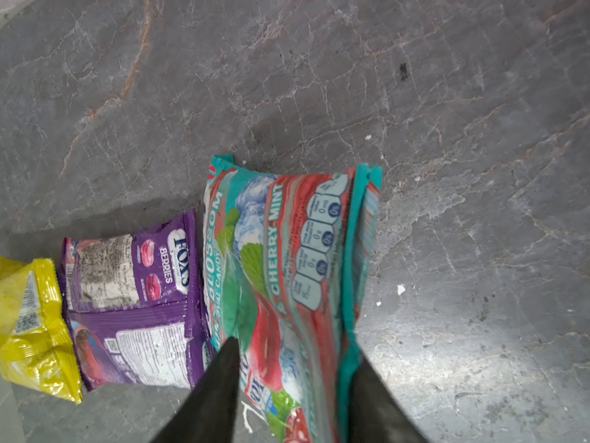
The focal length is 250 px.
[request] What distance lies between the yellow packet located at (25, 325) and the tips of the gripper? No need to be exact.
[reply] 25 centimeters
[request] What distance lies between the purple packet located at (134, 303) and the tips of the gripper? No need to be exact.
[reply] 14 centimeters
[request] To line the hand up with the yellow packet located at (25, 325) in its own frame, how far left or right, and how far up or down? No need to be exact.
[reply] left: 22 centimeters, down: 9 centimeters
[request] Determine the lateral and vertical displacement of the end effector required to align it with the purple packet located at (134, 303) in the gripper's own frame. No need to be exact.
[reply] left: 11 centimeters, down: 5 centimeters
